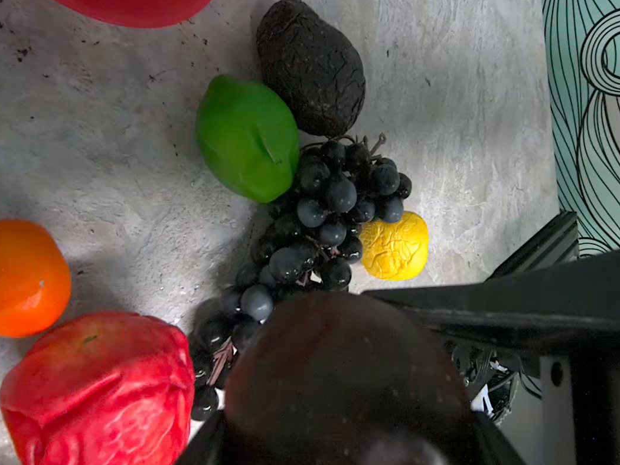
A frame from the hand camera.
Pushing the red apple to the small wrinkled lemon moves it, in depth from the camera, farther
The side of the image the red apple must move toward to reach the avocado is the right.
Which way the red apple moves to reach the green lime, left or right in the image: right.
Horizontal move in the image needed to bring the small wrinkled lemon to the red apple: left.
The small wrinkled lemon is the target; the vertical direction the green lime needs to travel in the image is down.
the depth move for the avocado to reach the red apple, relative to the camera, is closer
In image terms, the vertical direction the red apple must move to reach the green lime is up.
